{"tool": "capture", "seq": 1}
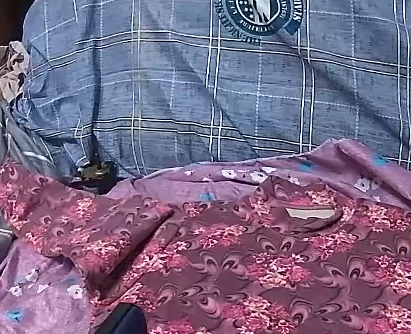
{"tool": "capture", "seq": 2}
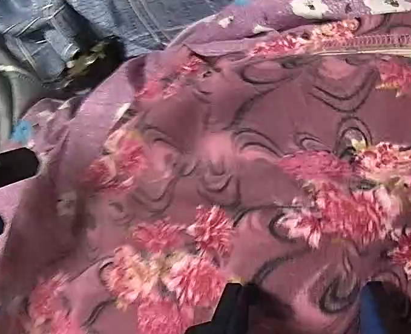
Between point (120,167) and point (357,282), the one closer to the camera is point (357,282).
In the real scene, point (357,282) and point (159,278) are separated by 8.6 centimetres, point to point.
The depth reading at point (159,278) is 15.9 centimetres.
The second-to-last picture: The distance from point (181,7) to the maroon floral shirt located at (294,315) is 51.0 centimetres.
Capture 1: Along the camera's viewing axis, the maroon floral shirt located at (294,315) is 34.5 centimetres out.
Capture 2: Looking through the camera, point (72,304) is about 18.0 centimetres away.
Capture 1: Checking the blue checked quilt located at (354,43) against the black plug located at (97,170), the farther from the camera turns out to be the black plug.
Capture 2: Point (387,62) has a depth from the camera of 16.5 centimetres.
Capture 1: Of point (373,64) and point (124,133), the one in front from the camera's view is point (373,64).
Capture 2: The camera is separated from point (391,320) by 8.9 centimetres.
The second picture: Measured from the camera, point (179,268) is 15.6 centimetres away.
